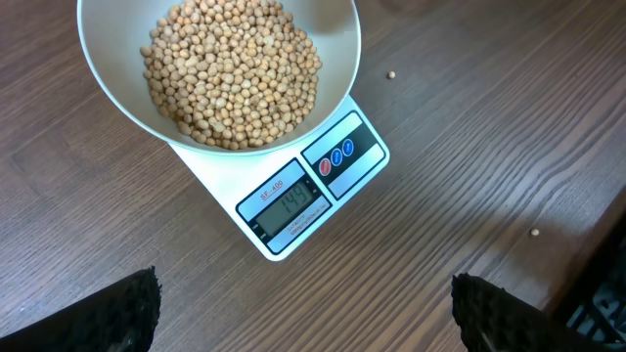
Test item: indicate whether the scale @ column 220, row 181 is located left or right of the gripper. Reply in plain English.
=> To line up with the scale @ column 220, row 181, the gripper must shift left.
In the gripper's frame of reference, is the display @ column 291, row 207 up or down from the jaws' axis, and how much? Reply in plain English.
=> The TCP, moving up or down in the end effector's frame to center on the display @ column 291, row 207, needs to go 7.3 cm down.
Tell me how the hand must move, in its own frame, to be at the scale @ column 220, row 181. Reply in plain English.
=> In the gripper frame, the offset from the fingertips to the scale @ column 220, row 181 is 7.5 cm left, 4.4 cm down and 15.8 cm forward.
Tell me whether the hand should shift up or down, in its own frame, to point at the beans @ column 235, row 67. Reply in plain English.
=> For pointing at the beans @ column 235, row 67, the required vertical shift in the end effector's frame is up.
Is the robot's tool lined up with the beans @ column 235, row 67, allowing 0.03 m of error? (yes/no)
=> No.
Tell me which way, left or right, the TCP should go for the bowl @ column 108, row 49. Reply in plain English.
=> Relative to the end effector, the bowl @ column 108, row 49 falls on the left.
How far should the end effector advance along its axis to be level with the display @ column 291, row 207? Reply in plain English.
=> Measured along the approach axis, the fingertips are short of the display @ column 291, row 207 by 16.4 cm.
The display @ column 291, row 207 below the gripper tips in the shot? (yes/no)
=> No.
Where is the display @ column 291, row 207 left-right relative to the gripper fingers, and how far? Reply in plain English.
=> Taken left-right from the claw, the display @ column 291, row 207 is located 1.9 cm left.
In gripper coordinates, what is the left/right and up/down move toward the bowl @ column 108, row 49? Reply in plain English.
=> To line the gripper up with the bowl @ column 108, row 49 in its own frame, it should move 12.4 cm left and 5.8 cm up.
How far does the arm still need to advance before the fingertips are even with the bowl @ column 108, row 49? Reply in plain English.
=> Counting only the direction the gripper points, the bowl @ column 108, row 49 is ahead of the jaw tips by 13.4 cm.
